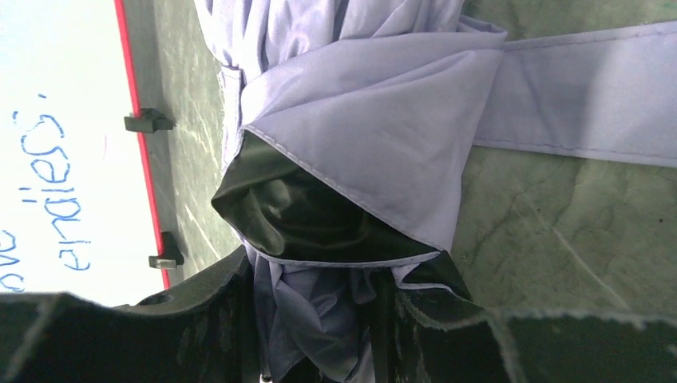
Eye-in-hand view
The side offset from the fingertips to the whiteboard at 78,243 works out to 29 centimetres left.
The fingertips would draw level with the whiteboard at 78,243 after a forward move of 11 centimetres.
